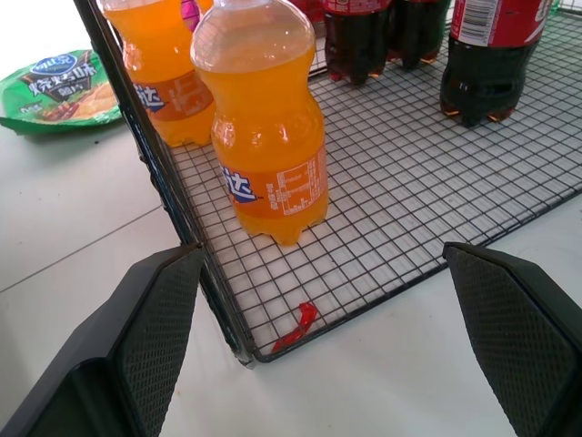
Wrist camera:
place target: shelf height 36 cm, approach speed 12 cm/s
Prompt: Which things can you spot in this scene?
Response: Soda bottles, a wire basket, a green snack packet, a small red piece and gripper fingers.

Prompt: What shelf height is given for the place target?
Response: The shelf height given is 36 cm.

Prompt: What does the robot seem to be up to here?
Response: The gripper seems to be reaching toward a wire basket, perhaps to pick something up.

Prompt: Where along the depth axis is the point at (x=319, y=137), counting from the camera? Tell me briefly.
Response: About 193 millimeters.

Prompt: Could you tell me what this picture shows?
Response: A gripper is held over a black wire mesh basket holding bottles of orange and dark soda, with a green snack packet lying on the white surface beside it.

